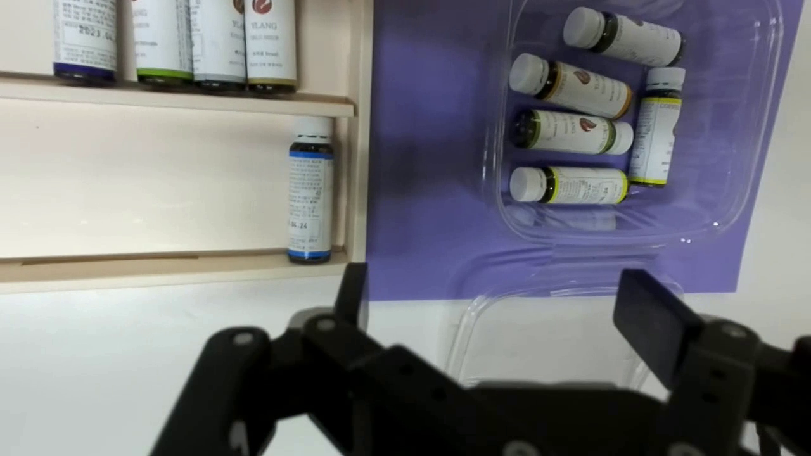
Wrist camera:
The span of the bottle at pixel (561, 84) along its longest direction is 8.1 cm.
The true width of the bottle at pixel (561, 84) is 2.4 cm.
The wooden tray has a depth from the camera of 23.9 cm.
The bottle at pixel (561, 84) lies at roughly 27.5 cm from the camera.
